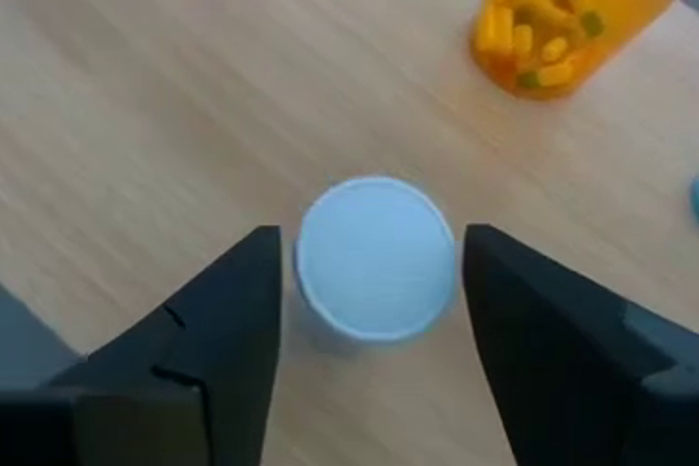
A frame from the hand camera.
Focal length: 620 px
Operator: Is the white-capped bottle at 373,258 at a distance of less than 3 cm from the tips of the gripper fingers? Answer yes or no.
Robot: yes
